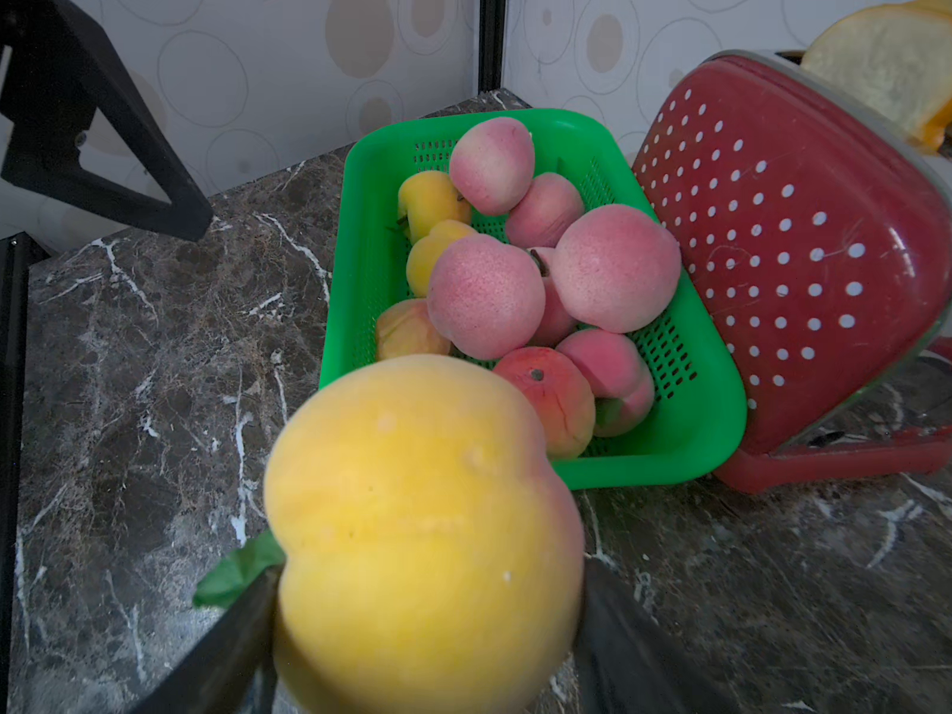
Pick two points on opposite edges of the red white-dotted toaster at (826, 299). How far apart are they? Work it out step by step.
Physical span ~ 26.8 cm
Edges: (760, 60), (874, 474)
Span in pixels = sqrt((874 - 760)**2 + (474 - 60)**2) = 429 px
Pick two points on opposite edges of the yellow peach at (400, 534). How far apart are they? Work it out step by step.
Physical span ~ 6.6 cm
Edges: (273, 534), (582, 534)
Span in pixels = 582 - 273 = 309 px
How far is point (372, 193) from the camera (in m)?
0.417
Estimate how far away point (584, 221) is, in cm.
27.3
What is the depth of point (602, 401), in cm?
28.2
